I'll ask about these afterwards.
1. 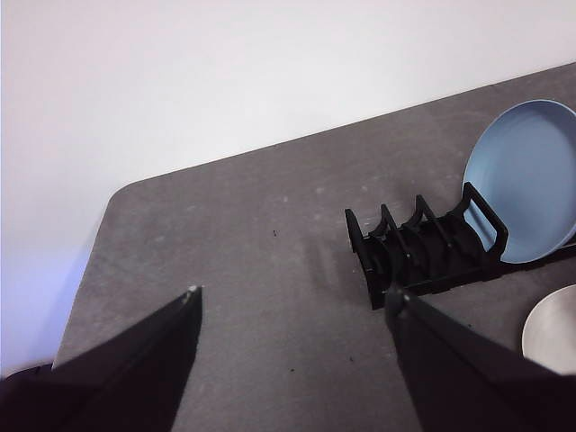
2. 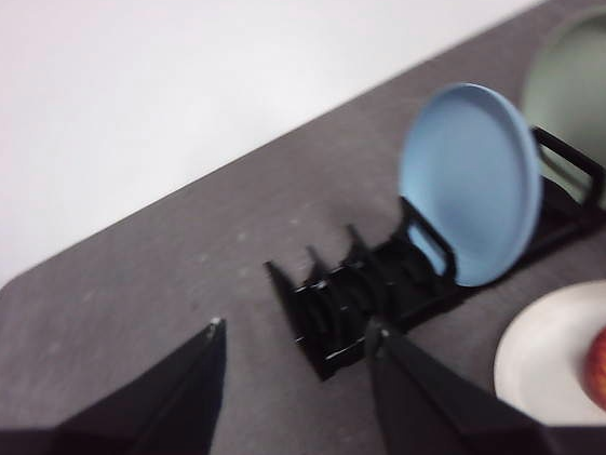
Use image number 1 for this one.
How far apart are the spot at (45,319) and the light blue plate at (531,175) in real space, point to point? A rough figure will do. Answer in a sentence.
The spot at (45,319) and the light blue plate at (531,175) are 123 centimeters apart.
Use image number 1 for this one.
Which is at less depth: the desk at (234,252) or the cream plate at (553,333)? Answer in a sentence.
In the comparison between the desk at (234,252) and the cream plate at (553,333), the closer to the camera is the cream plate.
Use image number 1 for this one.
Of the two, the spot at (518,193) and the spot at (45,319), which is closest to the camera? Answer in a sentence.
Of the spot at (518,193) and the spot at (45,319), the shallower in depth is the spot at (518,193).
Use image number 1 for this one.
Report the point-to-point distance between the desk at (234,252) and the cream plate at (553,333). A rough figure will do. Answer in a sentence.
The direct distance between the desk at (234,252) and the cream plate at (553,333) works out to 45 centimeters.
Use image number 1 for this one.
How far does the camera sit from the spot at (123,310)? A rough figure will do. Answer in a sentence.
Relative to the camera, the spot at (123,310) sits at a depth of 64 centimeters.
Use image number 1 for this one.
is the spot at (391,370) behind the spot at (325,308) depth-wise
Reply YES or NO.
NO
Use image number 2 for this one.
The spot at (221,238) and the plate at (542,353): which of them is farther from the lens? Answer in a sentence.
Between the spot at (221,238) and the plate at (542,353), the more distant from the lens is the spot at (221,238).
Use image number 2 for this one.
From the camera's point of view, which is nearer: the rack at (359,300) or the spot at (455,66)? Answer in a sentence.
When the rack at (359,300) and the spot at (455,66) are compared by distance to the camera, the closer is the rack at (359,300).
